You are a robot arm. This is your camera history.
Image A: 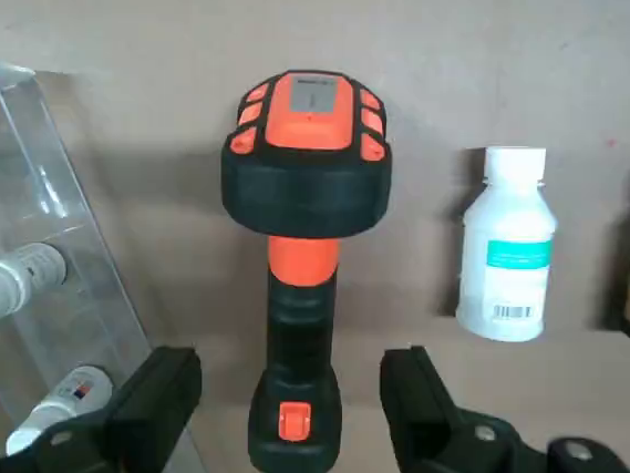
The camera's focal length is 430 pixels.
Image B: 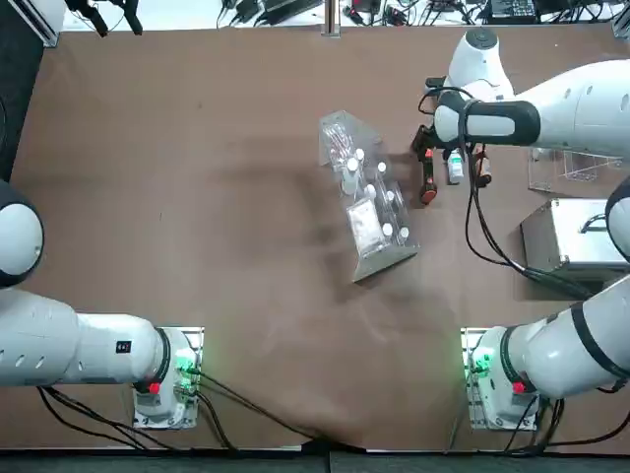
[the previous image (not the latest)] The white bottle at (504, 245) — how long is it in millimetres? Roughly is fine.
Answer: 99
